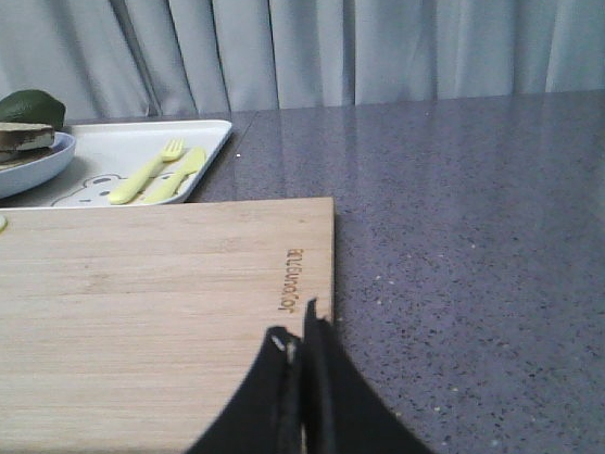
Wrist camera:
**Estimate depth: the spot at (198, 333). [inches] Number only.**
10.6

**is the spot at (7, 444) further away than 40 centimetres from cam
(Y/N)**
N

